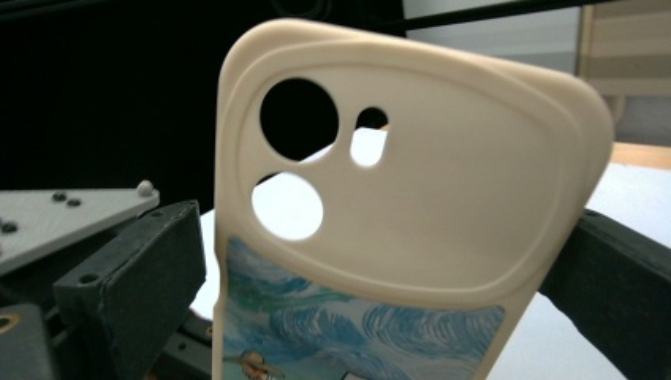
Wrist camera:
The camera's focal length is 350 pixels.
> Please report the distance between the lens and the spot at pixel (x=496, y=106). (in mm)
73 mm.
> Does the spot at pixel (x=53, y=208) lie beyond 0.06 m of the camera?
Yes.
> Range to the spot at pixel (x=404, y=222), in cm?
Roughly 8.5 cm from the viewpoint.
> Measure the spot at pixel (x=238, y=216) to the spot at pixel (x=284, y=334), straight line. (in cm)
Straight line: 3.8 cm.
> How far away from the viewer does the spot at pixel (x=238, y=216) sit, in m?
Around 0.090 m.
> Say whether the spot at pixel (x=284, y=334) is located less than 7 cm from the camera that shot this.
No.
